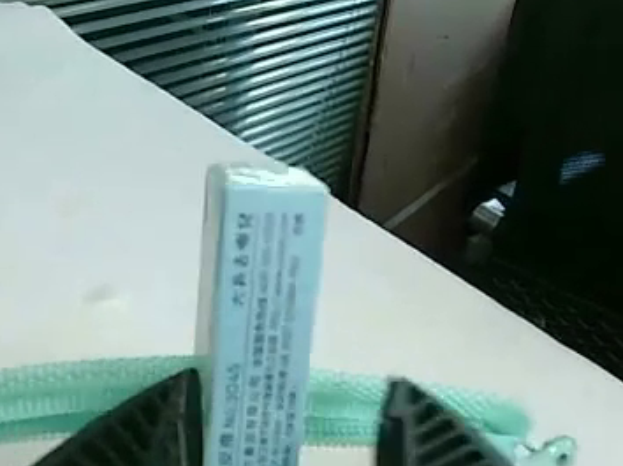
The surface at (43, 85) is how far from the surface at (65, 215) in cm?
17.3 cm
Can you tell how far the surface at (43, 85) is from the camera in cm?
63.6 cm
how far is the surface at (460, 301) from the surface at (64, 218) in real life
(Unit: cm)
26.7 cm
Distance from the surface at (139, 129) to the surface at (282, 227) in cm?
51.3 cm
Estimate how far from the lens the surface at (65, 215) is. (Unit: cm)
51.3 cm
Give me the depth of the surface at (64, 218). (Unit: cm)
50.9 cm
Give me the range from the camera to the surface at (460, 301). (Unit: cm)
53.4 cm
Compute the depth of the surface at (282, 227) in camera coordinates. (Unit: cm)
12.6 cm
